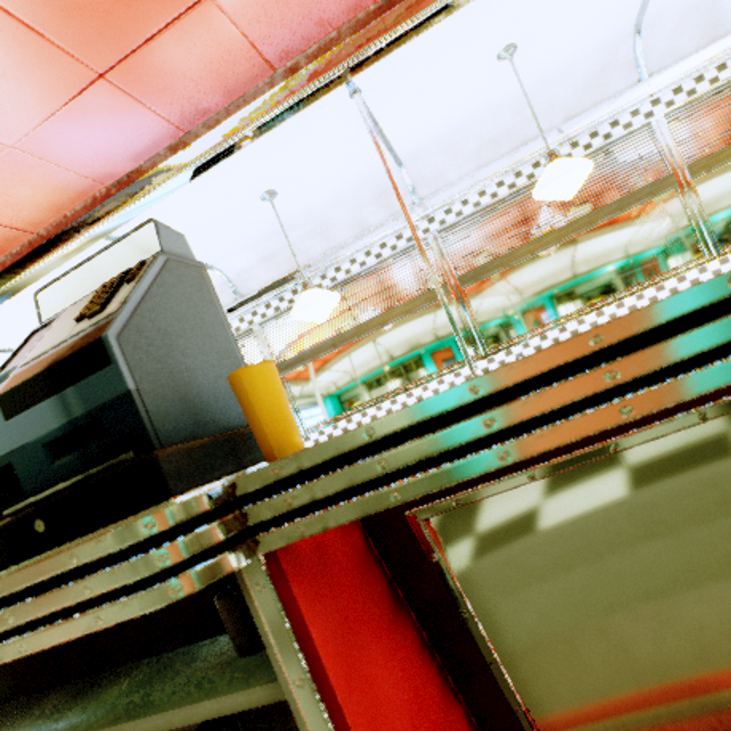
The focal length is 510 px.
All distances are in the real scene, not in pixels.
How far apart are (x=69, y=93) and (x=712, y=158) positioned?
447 cm

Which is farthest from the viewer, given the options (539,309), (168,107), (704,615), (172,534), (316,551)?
(539,309)

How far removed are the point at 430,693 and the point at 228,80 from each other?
3207 millimetres

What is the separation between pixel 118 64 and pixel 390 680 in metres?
2.99

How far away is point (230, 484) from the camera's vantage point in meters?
0.65

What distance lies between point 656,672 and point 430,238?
429 cm

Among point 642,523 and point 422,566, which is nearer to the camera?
point 642,523

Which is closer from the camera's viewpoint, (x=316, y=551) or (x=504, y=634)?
(x=316, y=551)

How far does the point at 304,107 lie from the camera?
10.5 ft

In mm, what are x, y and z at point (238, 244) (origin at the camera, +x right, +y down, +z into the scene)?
(-1159, -1085, 4835)

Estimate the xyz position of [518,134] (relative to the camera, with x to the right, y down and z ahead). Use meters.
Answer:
(1.31, -1.94, 4.47)

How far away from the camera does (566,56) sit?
4.03 m

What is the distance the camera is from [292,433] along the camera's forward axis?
785mm

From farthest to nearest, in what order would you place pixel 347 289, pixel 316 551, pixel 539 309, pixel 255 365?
1. pixel 347 289
2. pixel 539 309
3. pixel 255 365
4. pixel 316 551

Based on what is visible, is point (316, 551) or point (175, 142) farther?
point (175, 142)

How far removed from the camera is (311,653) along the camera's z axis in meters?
0.63

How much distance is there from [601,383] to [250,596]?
507mm

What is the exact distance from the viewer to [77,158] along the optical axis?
3151mm

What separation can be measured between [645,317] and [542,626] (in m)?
0.68

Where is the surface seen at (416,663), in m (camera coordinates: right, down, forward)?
(0.09, 0.54, 0.87)

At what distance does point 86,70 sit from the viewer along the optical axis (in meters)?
2.64

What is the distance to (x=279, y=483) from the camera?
0.64m

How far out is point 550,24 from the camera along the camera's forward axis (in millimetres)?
3562
